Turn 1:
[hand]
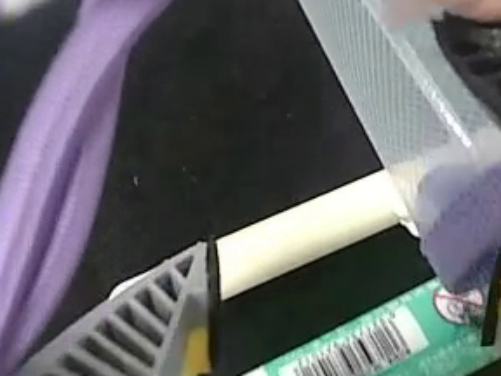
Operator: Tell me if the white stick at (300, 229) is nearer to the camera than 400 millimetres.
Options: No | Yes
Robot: Yes
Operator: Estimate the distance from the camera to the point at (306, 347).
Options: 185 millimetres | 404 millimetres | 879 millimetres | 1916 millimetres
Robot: 185 millimetres
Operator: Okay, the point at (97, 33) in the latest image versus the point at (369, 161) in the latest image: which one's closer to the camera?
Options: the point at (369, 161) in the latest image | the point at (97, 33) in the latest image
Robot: the point at (97, 33) in the latest image
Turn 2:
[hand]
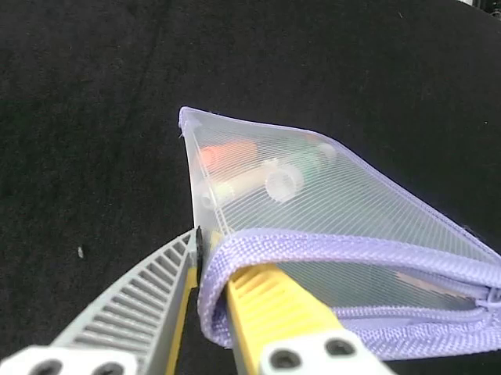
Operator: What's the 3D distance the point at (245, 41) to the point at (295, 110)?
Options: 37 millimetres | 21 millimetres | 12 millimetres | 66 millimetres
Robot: 66 millimetres
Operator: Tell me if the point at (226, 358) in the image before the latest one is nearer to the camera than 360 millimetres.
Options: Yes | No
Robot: Yes
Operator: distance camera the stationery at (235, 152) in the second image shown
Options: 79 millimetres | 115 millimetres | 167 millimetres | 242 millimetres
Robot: 242 millimetres
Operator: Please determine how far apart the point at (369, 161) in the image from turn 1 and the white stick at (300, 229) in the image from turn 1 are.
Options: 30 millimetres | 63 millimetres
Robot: 30 millimetres
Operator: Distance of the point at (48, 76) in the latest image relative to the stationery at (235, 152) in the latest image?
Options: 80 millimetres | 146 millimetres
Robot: 146 millimetres
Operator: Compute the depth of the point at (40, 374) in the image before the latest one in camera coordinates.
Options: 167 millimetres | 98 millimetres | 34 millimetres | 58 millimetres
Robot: 98 millimetres
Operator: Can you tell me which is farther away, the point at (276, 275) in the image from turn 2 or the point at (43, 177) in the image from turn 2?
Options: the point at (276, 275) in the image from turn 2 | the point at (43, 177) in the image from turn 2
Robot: the point at (43, 177) in the image from turn 2
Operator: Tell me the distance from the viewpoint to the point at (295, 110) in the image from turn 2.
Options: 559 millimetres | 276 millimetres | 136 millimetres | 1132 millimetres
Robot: 276 millimetres
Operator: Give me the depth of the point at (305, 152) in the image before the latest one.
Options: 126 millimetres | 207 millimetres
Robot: 207 millimetres
